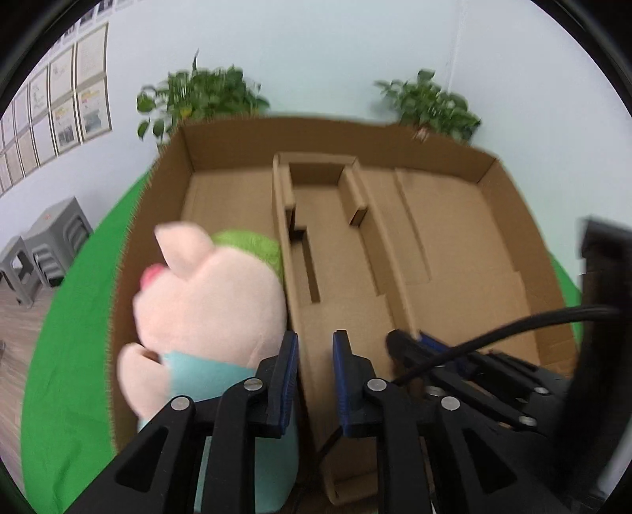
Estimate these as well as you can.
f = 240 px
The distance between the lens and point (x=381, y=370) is 147mm.
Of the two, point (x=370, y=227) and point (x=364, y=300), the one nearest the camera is point (x=364, y=300).
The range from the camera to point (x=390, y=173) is 275mm.
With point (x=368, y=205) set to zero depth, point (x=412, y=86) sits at 541mm.
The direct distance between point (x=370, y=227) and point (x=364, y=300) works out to 62mm.
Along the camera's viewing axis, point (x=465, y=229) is 256mm out.
